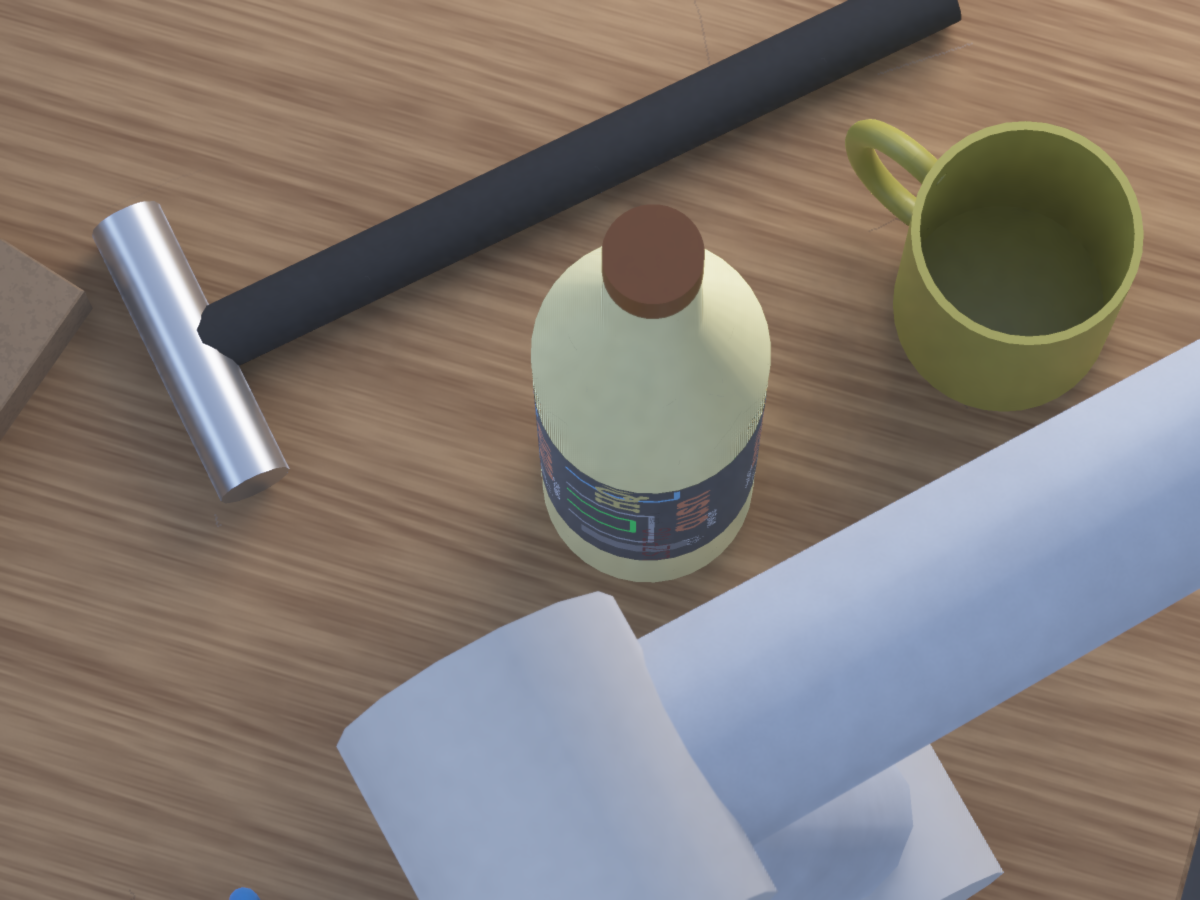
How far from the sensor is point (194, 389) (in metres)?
1.462

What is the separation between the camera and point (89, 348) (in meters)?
1.492

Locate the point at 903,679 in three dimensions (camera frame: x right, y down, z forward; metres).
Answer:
(0.070, 0.053, 0.945)

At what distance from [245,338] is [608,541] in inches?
6.22

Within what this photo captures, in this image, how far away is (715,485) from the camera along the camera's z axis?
1.344 metres

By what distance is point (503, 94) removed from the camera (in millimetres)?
1513

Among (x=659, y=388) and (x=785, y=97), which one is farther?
(x=785, y=97)

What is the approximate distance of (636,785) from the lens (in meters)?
0.898

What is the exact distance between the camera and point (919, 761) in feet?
4.062

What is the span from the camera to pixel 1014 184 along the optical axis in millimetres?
1470

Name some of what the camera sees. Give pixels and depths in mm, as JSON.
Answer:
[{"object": "bottle", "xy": [649, 399], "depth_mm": 1261}]

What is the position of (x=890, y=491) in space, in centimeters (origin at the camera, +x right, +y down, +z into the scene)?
(10.5, 1.5, 147.8)

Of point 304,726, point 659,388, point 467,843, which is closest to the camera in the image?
point 467,843

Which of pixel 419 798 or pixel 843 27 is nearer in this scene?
pixel 419 798

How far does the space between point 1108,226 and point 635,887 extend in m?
0.609

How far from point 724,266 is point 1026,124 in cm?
16.2

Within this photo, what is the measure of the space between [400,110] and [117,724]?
0.815 feet

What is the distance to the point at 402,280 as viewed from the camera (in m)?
1.479
